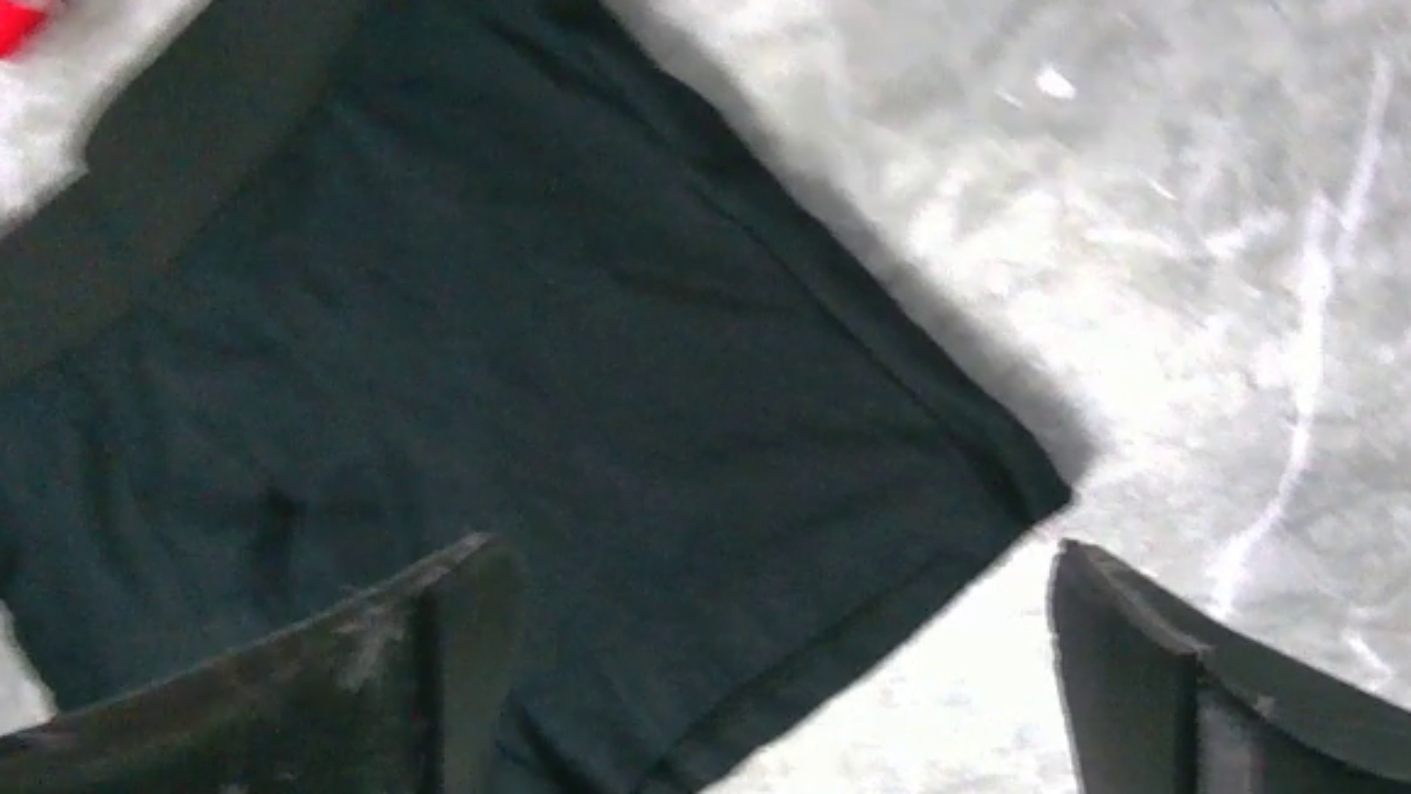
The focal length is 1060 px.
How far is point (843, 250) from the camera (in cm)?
21.0
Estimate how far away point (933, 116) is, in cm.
19.4
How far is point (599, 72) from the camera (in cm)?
21.1
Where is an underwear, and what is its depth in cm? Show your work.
Pixel: (423, 296)
Endpoints: (103, 113), (733, 768)
Span in the image = sqrt((733 - 103)^2 + (768 - 113)^2) = 909 px
True span ≈ 23.5 cm
Depth = focal length * true span / span in the image = 1060 * 23.5 / 909 = 27.4 cm
